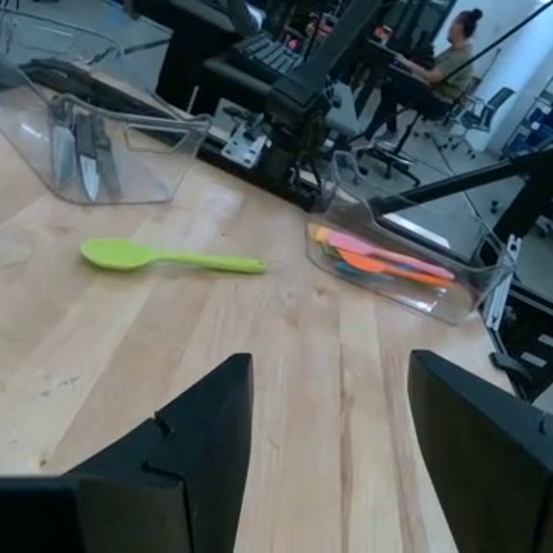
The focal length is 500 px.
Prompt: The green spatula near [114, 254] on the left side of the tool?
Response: yes

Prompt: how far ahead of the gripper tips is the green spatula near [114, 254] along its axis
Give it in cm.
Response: 33.0 cm from the fingertips.

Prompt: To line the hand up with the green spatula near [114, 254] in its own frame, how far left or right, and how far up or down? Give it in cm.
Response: Move the gripper 16.1 cm to the left and 7.4 cm down.

